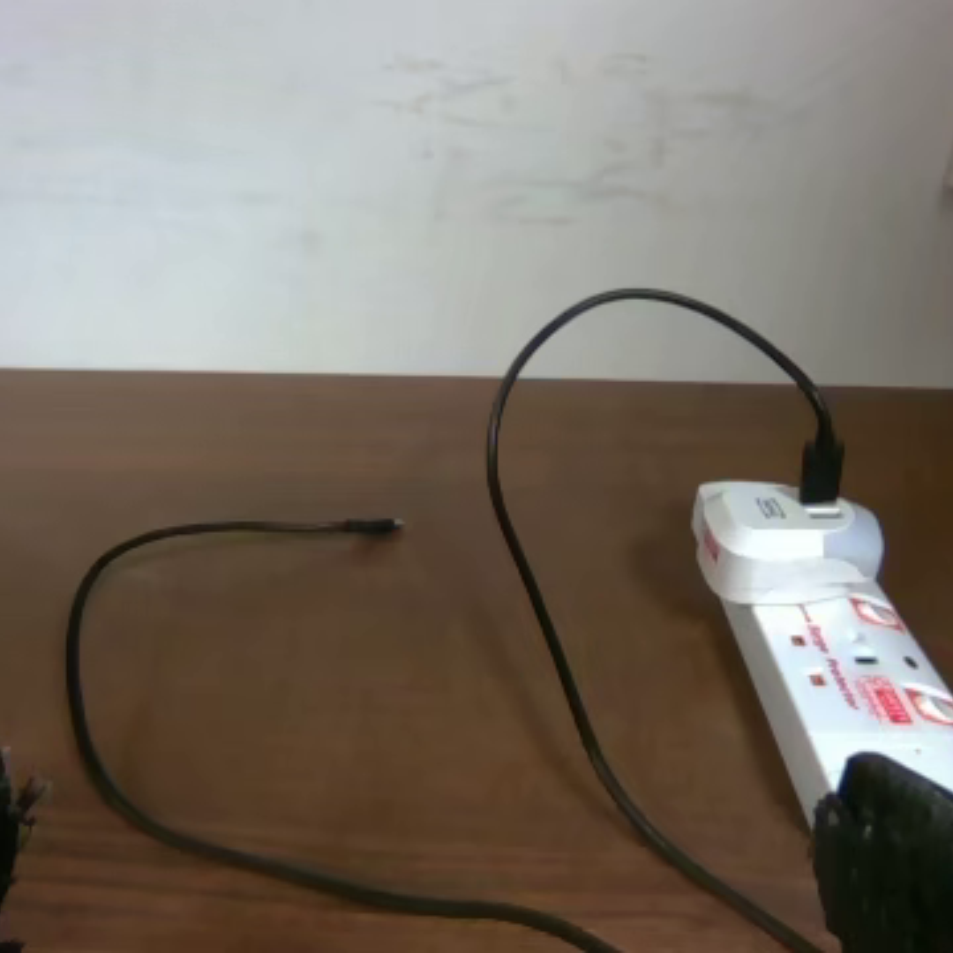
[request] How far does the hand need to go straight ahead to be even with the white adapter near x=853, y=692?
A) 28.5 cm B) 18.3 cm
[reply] B
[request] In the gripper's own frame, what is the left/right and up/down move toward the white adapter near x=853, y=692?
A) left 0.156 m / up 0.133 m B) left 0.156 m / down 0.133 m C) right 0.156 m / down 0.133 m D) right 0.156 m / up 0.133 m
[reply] C
